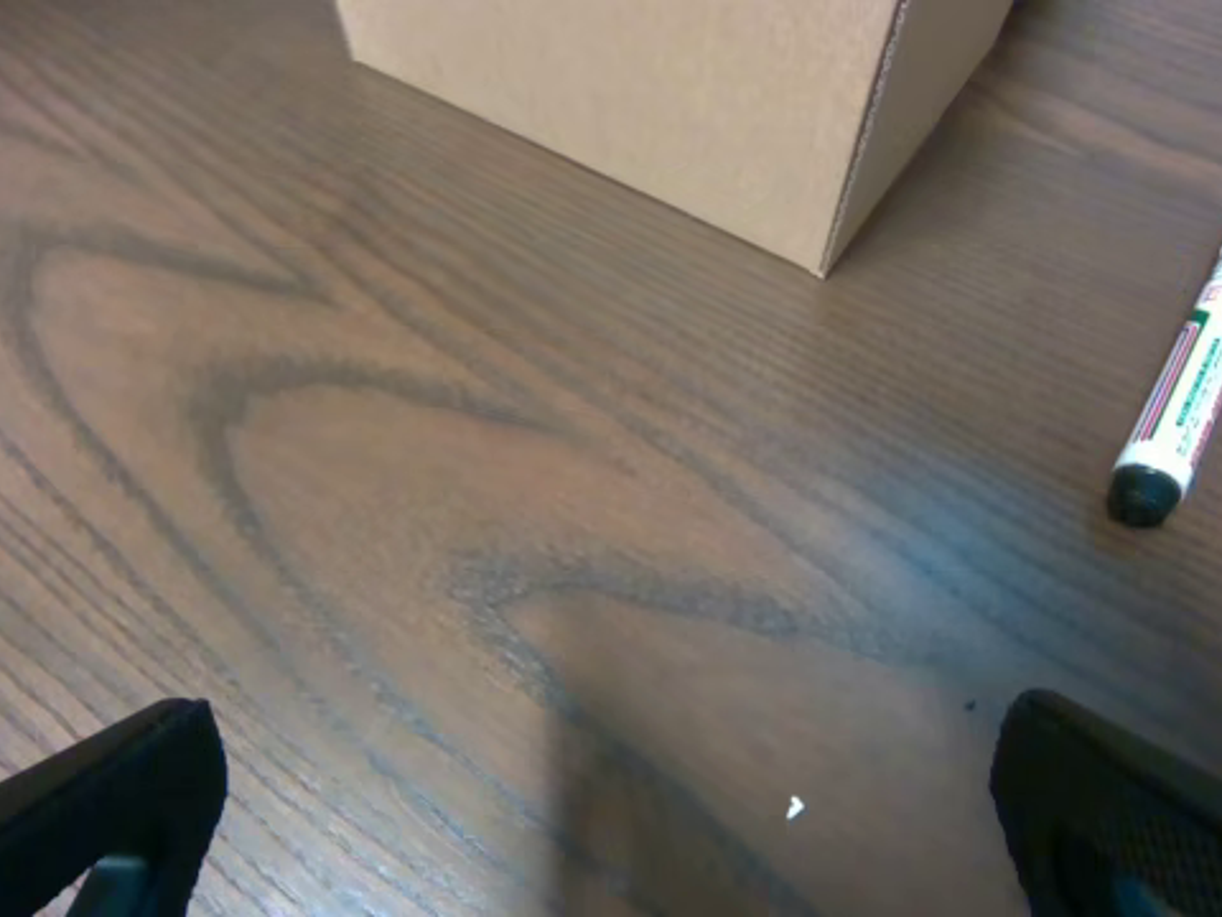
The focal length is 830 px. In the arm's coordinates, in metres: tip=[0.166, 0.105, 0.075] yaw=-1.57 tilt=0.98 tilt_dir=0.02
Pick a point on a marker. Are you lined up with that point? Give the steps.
Marker: at (1162, 449)
Where the gripper would land if lowered straight down: (612, 846)
Gap right in the image ≈ 0.130 m
Gap up in the image ≈ 0.082 m
Image right, in the arm's axes = (cos(yaw), sin(yaw)) = (cos(-1.57), sin(-1.57)) = (0.001, -1.000)
Image up, in the arm's axes = (-sin(yaw), cos(yaw)) = (1.000, 0.001)
Move = gap right × image right + gap up × image up = 0.130 × (0.001, -1.000) + 0.082 × (1.000, 0.001) = (0.082, -0.130) m
New position = tip + move = (0.166, 0.105) + (0.082, -0.130) = (0.248, -0.025) m
Length of the move = √(0.082² + (-0.130)²) = 0.154 m
Lined up (within 0.02 m)? 0.154 ≥ 0.02, so no
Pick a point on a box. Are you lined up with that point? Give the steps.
Box: at (749, 105)
Where the gripper would land if lowered straight down: (612, 846)
Gap right in the image ≈ 0.036 m
Gap up in the image ≈ 0.165 m
Image right, in the arm's axes = (cos(yaw), sin(yaw)) = (cos(-1.57), sin(-1.57)) = (0.001, -1.000)
Image up, in the arm's axes = (-sin(yaw), cos(yaw)) = (1.000, 0.001)
Move = gap right × image right + gap up × image up = 0.036 × (0.001, -1.000) + 0.165 × (1.000, 0.001) = (0.165, -0.036) m
New position = tip + move = (0.166, 0.105) + (0.165, -0.036) = (0.331, 0.069) m
Length of the move = √(0.165² + (-0.036)²) = 0.169 m
Lined up (within 0.02 m)? 0.169 ≥ 0.02, so no
